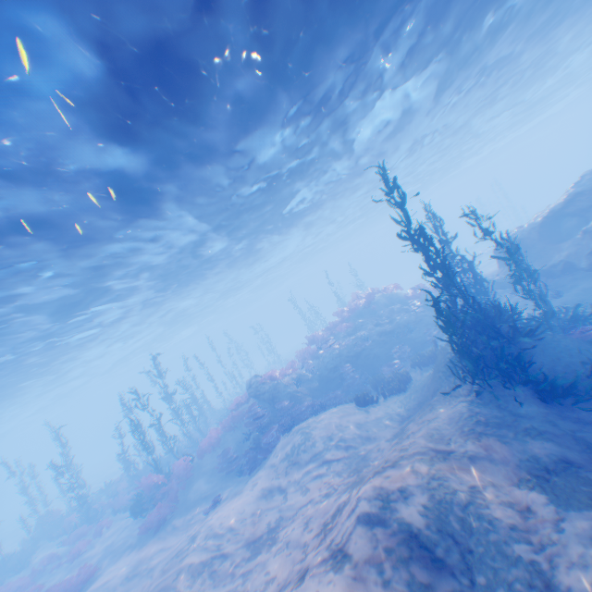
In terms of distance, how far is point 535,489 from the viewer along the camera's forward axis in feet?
15.8

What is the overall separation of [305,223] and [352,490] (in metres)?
24.7

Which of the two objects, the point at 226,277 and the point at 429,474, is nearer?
the point at 429,474

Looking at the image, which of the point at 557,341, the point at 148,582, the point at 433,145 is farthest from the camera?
the point at 433,145

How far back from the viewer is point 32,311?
601 inches

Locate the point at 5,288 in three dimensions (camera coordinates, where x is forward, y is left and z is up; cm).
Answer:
(1206, 1186, 32)

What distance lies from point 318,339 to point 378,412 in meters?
10.7

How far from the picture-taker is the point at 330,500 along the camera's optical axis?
7.89m

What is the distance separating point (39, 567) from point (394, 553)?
25136mm

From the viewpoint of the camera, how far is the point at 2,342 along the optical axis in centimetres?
1688

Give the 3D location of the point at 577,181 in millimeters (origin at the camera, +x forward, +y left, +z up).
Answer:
(14867, -14147, 5738)

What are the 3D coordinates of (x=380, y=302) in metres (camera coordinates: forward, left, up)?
(22.77, -6.51, -0.53)

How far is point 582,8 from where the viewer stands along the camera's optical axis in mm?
16594

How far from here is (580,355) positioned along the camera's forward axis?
850 cm

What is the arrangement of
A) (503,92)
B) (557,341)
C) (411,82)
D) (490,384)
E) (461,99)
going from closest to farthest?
1. (490,384)
2. (557,341)
3. (411,82)
4. (461,99)
5. (503,92)

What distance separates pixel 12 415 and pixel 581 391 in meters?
60.0

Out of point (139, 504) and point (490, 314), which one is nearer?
point (490, 314)

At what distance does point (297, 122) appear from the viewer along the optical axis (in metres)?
12.2

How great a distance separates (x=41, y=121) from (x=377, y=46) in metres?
10.6

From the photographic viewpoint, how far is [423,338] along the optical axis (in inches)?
735

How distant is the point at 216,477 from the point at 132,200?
14.2 metres

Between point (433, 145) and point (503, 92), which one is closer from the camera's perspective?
point (503, 92)

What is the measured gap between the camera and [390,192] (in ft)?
34.3
